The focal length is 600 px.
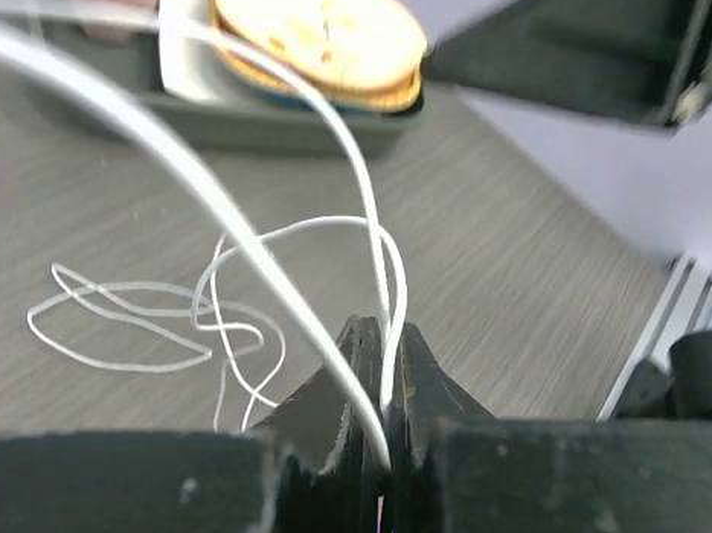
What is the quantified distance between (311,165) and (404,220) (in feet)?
0.34

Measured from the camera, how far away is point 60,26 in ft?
1.80

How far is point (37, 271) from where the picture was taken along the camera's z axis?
1.366ft

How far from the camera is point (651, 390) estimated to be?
1.754 ft

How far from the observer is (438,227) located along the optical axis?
1.909ft

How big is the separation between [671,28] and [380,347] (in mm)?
155

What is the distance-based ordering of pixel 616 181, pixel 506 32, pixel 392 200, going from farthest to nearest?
pixel 616 181, pixel 392 200, pixel 506 32

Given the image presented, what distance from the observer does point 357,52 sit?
567mm

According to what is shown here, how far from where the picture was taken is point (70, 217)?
0.45m

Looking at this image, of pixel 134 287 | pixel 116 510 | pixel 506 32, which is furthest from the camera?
pixel 134 287

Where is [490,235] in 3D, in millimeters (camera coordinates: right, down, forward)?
(137, -32, 604)

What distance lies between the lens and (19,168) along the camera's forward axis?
18.04 inches

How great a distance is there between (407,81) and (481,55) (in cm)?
36.8

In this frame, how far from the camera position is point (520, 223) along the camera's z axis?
0.63 metres

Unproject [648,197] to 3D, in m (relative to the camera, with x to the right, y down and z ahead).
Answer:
(0.354, -0.084, 0.699)

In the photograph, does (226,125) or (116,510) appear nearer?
(116,510)

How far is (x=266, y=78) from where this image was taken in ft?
1.64

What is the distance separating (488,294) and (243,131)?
10.36 inches

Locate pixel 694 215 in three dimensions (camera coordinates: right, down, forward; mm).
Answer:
(401, -60, 678)

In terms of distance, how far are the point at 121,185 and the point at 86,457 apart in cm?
48.4

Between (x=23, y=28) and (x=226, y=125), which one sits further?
(x=23, y=28)

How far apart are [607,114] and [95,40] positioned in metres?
0.51

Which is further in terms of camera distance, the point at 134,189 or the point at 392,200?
the point at 392,200
